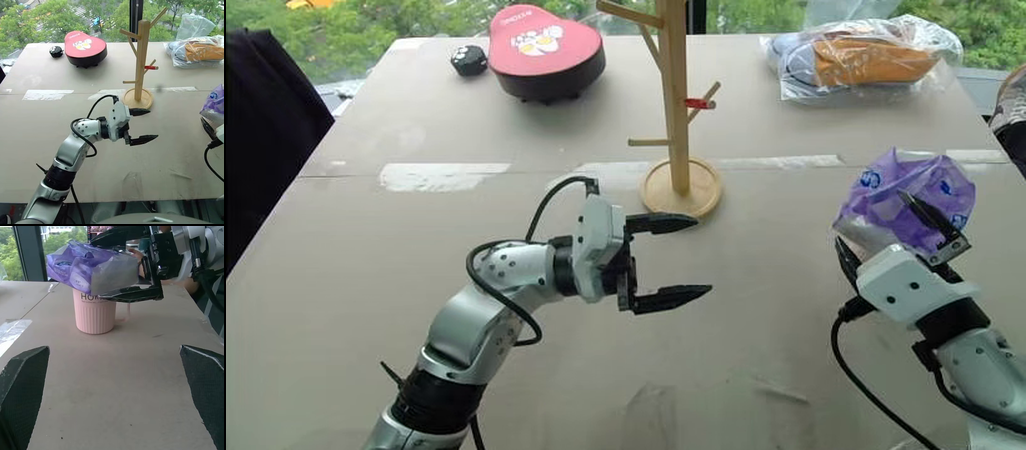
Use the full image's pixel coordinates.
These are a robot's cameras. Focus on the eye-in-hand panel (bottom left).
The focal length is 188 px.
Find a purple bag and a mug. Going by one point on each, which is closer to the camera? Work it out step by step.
Purple bag: pixel (88, 266), depth ≈ 23.6 cm
Mug: pixel (93, 312), depth ≈ 33.6 cm
Comparison: 23.6 < 33.6
Answer: purple bag
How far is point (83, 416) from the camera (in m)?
0.218
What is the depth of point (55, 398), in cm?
23.9
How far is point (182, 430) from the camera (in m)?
0.203
